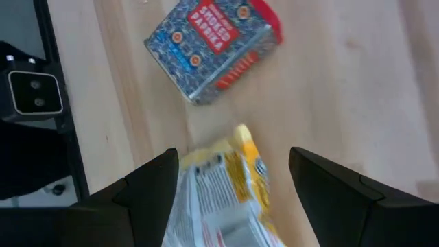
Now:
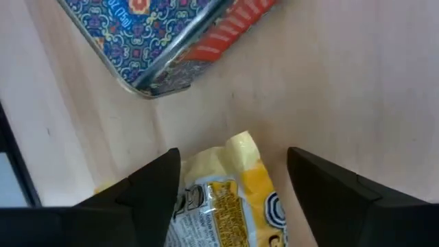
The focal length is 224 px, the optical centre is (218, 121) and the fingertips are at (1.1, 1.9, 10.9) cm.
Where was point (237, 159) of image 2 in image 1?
[239, 139]
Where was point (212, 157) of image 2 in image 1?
[224, 141]
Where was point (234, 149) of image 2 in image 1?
[237, 134]
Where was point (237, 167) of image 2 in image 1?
[239, 143]
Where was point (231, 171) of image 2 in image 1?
[235, 147]
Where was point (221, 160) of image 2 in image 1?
[229, 142]
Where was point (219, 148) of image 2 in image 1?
[227, 137]
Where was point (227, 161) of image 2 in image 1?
[232, 143]
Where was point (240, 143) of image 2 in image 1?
[241, 131]
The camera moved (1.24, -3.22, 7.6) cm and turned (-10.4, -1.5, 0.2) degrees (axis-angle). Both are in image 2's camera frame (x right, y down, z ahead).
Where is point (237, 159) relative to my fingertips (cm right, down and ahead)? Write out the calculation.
In image 1: (239, 139)
Lens distortion: small
Without the rotation = (239, 139) rotated by (10.4, 1.5, -0.2) degrees = (245, 98)
Parallax in y = 98 − 159 = -61 px
Pixels from centre = 98 − 121 = -23 px
Depth = (focal length × move down − pixels from centre × move ahead) ÷ parallax = (224 × (-3.22) − (-23) × 7.6) ÷ (-61) = (-721.28 − (-174.8)) ÷ (-61) = -546.48 ÷ (-61) = 9.0 cm
Right of the camera = (x − centre x) × depth ÷ focal length = (237 − 218) × 9.0 ÷ 224 = 0.8 cm
Down from the camera = (y − centre y) × depth ÷ focal length = (159 − 121) × 9.0 ÷ 224 = 1.5 cm
From the fingertips = (right, down, depth) − fingertips = (0.8, 1.5, 9.0) − (1.1, 1.9, 10.9) = (-0.3, -0.4, -1.9) cm
Between the fingers? maybe
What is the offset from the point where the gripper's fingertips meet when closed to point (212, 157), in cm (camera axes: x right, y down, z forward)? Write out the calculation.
In image 1: (224, 141)
Lens distortion: small
Without the rotation = (224, 141) rotated by (10.4, 1.5, -0.2) degrees = (230, 100)
Parallax in y = 100 − 157 = -57 px
Pixels from centre = 100 − 121 = -21 px
Depth = (focal length × move down − pixels from centre × move ahead) ÷ parallax = (224 × (-3.22) − (-21) × 7.6) ÷ (-57) = (-721.28 − (-159.6)) ÷ (-57) = -561.68 ÷ (-57) = 9.9 cm
Right of the camera = (x − centre x) × depth ÷ focal length = (212 − 218) × 9.9 ÷ 224 = -0.3 cm
Down from the camera = (y − centre y) × depth ÷ focal length = (157 − 121) × 9.9 ÷ 224 = 1.6 cm
From the fingertips = (right, down, depth) − fingertips = (-0.3, 1.6, 9.9) − (1.1, 1.9, 10.9) = (-1.4, -0.3, -1.0) cm
Between the fingers? yes
